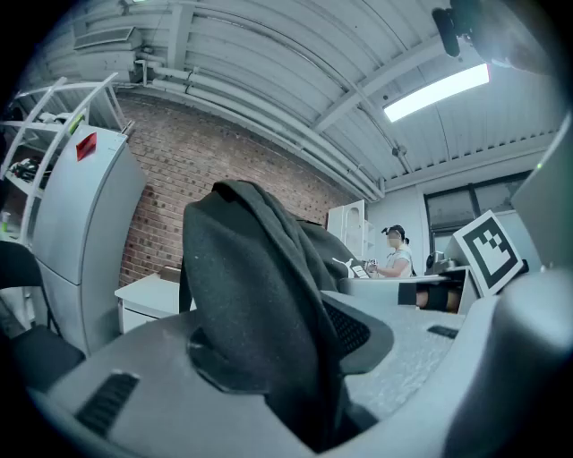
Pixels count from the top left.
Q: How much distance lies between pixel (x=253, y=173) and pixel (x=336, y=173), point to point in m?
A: 1.27 m
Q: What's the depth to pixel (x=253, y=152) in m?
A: 1.43 m
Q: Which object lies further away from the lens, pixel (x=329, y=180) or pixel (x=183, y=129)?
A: pixel (x=329, y=180)
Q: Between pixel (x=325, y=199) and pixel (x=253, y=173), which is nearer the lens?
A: pixel (x=253, y=173)
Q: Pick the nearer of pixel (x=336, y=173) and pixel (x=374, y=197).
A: pixel (x=336, y=173)
